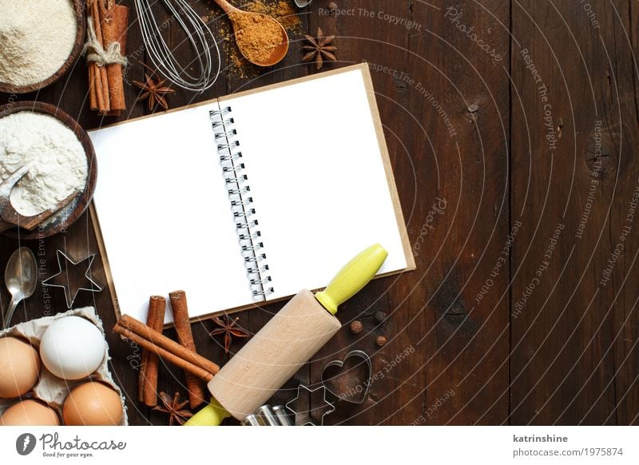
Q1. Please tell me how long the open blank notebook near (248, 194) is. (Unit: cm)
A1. Around 21.3 centimetres.

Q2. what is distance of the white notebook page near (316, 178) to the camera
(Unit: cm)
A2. Around 65.0 centimetres.

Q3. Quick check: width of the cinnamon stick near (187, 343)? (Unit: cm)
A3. Around 1.0 centimetres.

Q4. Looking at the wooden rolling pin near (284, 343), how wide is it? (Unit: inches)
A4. Around 1.5 inches.

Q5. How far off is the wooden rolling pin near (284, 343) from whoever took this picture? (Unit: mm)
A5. Around 626 millimetres.

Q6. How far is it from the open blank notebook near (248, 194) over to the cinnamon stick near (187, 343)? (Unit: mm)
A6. Around 114 millimetres.

